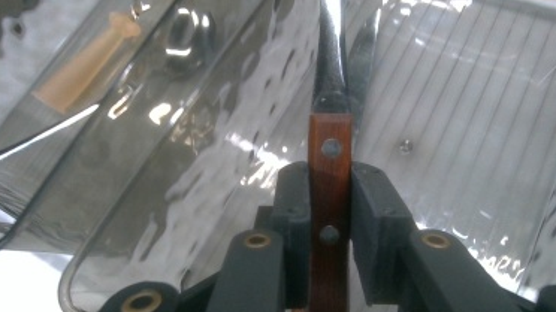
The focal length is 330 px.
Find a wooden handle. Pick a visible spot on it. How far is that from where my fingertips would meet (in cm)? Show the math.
Where the fingertips would meet: at (325, 192), depth ≈ 11.2 cm
Wooden handle: at (70, 81), depth ≈ 21.3 cm
Ahead = object depth - fingertip depth = 21.3 - 11.2 = 10.1 cm
Right of the fingertips ≈ -16.0 cm
Down from the fingertips ≈ -6.6 cm
Straight-line distance = sqrt(ahead^2 + right^2 + down^2) = sqrt(10.1^2 + (-16.0)^2 + (-6.6)^2) = 20.0 cm
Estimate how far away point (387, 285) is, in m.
0.07
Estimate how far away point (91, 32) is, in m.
0.25
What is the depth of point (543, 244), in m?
0.15
